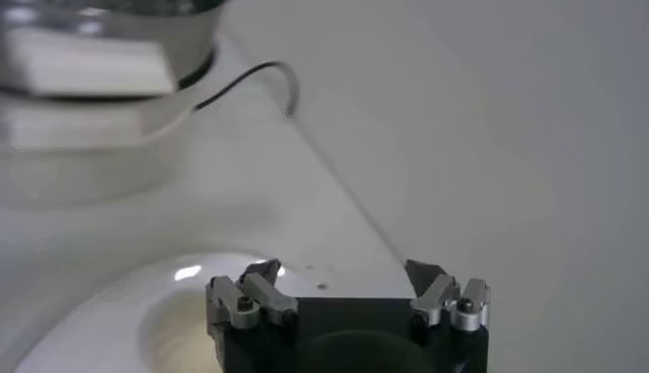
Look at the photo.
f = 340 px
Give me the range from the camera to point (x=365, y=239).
464 mm.
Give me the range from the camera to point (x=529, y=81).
368 mm.
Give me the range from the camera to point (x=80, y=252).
295 mm.
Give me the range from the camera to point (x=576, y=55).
331 mm.
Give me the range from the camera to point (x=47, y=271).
277 mm.
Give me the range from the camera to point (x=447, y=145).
458 mm.
